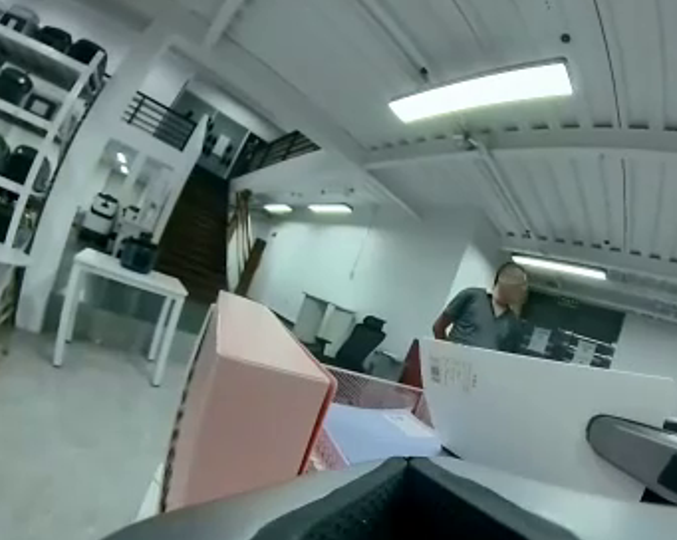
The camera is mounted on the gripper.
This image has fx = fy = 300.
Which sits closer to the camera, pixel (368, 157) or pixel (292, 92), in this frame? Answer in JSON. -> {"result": "pixel (292, 92)"}
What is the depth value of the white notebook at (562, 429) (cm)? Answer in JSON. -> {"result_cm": 14}
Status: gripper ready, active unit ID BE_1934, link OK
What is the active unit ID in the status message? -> The active unit ID is BE_1934.
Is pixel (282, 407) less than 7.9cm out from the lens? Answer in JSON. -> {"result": false}
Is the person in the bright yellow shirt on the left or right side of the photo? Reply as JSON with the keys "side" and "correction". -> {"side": "right", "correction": "The person's shirt is grey, not bright yellow."}
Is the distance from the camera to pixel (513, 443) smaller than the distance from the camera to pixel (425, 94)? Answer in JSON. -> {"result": true}
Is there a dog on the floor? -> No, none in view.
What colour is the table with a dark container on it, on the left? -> White.
